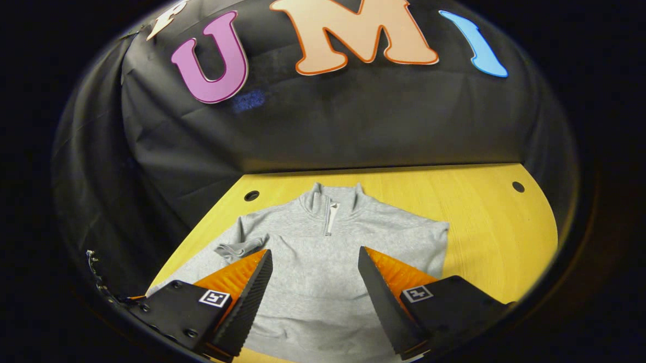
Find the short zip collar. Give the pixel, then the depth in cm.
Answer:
(330,198), 44.1 cm

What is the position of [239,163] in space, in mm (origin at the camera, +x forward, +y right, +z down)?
(580, -300, -74)

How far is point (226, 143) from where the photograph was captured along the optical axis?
504mm

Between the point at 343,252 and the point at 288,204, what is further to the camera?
the point at 288,204

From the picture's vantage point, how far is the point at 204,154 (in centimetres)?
52.6

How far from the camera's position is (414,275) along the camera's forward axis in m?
0.090

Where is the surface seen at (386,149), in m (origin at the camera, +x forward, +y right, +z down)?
(0.464, 0.178, -0.102)

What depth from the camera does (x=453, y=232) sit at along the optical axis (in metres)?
0.277

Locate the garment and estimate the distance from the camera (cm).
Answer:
(318, 263), 28.4 cm

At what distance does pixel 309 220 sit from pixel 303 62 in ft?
1.417

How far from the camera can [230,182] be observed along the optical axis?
2.097 feet

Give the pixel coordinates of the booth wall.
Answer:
[346,126]

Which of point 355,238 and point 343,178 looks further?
point 343,178

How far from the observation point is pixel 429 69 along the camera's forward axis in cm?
29.0

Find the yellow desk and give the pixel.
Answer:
(488, 219)

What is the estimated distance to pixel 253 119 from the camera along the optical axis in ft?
1.464

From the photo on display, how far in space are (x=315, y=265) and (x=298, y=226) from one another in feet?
0.421

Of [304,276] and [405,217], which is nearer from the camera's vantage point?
[304,276]

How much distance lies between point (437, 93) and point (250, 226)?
2.006 feet

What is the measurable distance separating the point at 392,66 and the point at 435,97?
0.141m

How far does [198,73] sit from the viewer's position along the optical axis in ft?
1.021
